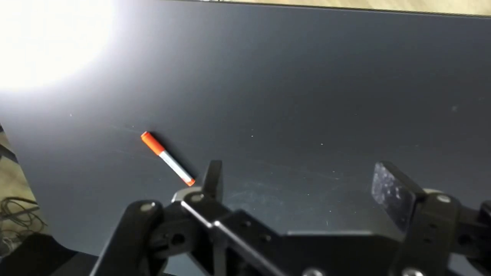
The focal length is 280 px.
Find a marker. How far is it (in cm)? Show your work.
Position in the image: (149, 140)
Edges: (142, 133), (193, 184)
Size in the image = √((193 - 142)² + (184 - 133)²) = 72 px
Physical size ≈ 14.2 cm
Depth = focal length · physical size / size in the image = 280 · 14.2 / 72 = 55.2 cm
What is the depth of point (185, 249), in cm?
11.6
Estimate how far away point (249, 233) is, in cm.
8.8
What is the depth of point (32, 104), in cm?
57.5
